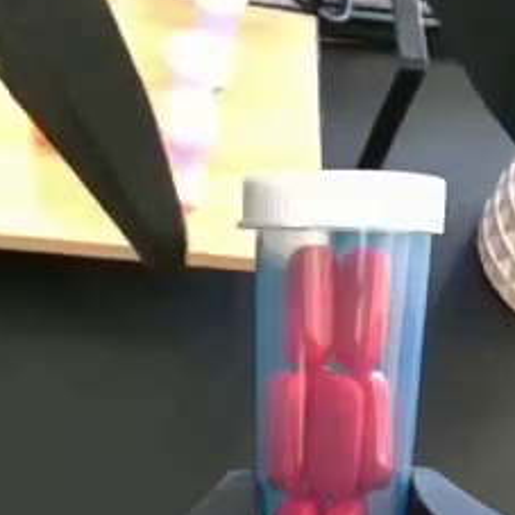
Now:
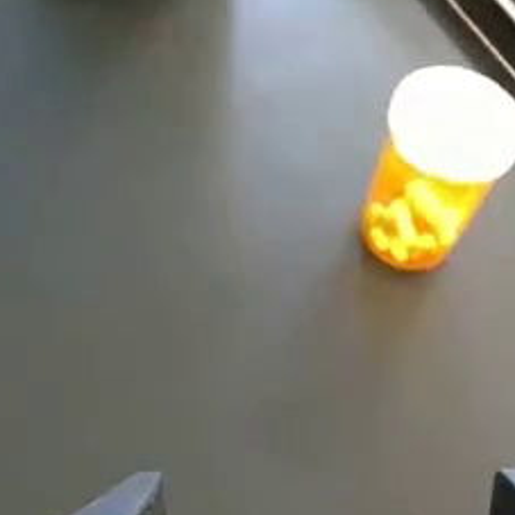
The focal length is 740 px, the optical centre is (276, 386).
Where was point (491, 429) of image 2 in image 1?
out of view
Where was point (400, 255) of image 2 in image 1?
out of view
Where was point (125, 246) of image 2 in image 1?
out of view
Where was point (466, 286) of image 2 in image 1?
out of view
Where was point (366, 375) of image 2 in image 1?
out of view
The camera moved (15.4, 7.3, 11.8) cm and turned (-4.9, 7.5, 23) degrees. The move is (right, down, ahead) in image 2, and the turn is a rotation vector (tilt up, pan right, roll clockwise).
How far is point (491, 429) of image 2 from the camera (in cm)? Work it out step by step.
Match in image 1: out of view, so can't triangulate
Depth by eye ≈ 27.3 cm
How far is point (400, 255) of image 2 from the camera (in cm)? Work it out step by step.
Match in image 1: out of view, so can't triangulate
Depth by eye ≈ 29.0 cm
